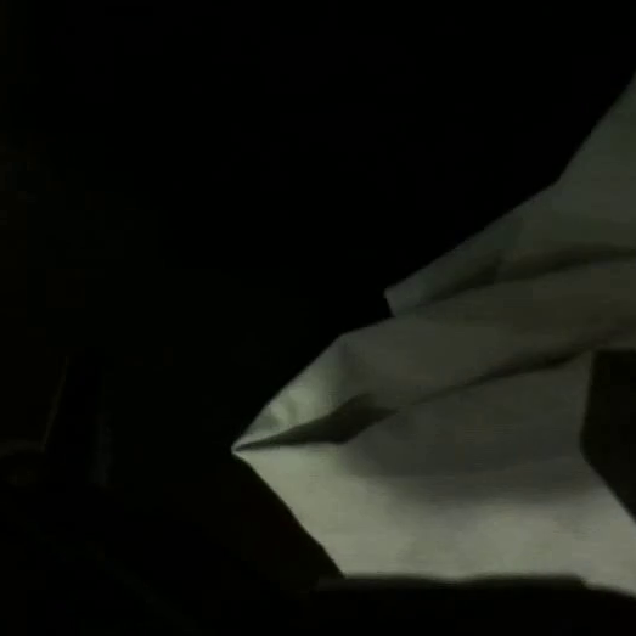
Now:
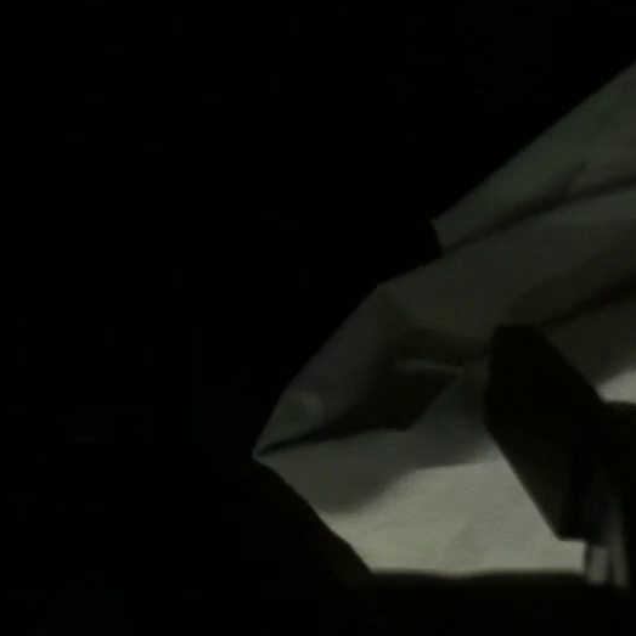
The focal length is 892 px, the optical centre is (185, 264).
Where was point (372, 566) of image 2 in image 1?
[342, 566]
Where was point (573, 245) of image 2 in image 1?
[495, 313]
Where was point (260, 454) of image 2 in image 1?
[238, 449]
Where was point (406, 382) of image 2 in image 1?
[362, 406]
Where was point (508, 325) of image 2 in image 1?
[444, 371]
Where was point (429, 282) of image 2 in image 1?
[377, 329]
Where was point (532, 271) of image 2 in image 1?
[462, 330]
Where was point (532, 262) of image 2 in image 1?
[461, 323]
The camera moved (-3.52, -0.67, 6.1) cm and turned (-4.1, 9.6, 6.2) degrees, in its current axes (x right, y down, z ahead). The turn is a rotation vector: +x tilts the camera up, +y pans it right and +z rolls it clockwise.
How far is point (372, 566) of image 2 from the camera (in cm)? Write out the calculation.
Same point in image 1: (342, 566)
Lens distortion: small
With the camera's turn undone = (342, 566) rotated by (4.1, -9.6, -6.2) degrees = (217, 482)
Shift in x = 217 - 372 = -155 px
Pixels from centre = 217 - 185 = 32 px
Depth = (focal length * move right - pixels from centre * move ahead) / shift = (892 * (-3.52) - 32 * 6.1) / (-155) = (-3139.84 - 195.2) / (-155) = -3335.04 / (-155) = 21.5 cm
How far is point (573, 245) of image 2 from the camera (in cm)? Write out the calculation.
Same point in image 1: (495, 313)
Lens distortion: small
With the camera's turn undone = (495, 313) rotated by (4.1, -9.6, -6.2) degrees = (335, 224)
Shift in x = 335 - 573 = -238 px
Pixels from centre = 335 - 185 = 150 px
Depth = (focal length * move right - pixels from centre * move ahead) / shift = (892 * (-3.52) - 150 * 6.1) / (-238) = (-3139.84 - 915) / (-238) = -4054.84 / (-238) = 17.0 cm
